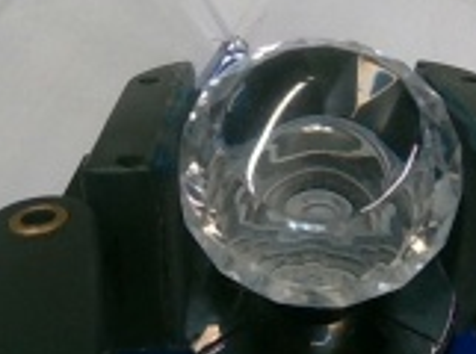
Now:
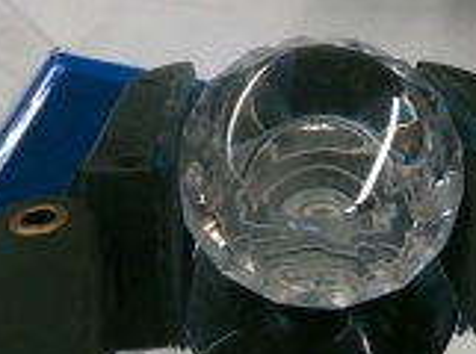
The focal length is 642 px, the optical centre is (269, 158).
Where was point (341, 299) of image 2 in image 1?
moved
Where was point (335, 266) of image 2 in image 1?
moved
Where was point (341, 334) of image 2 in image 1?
moved
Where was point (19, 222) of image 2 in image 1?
on the gripper
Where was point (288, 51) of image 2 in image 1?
moved
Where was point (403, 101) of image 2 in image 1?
moved
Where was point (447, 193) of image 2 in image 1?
moved
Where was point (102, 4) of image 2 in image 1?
out of view
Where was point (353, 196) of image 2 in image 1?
moved
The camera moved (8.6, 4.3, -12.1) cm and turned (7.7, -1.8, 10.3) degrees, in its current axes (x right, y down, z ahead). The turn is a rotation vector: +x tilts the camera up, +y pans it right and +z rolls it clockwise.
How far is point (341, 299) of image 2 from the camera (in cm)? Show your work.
Match in image 1: it moved, so can't triangulate
Estimated depth ≈ 8.7 cm
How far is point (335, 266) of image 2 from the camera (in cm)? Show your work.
Match in image 1: it moved, so can't triangulate
Estimated depth ≈ 8.9 cm
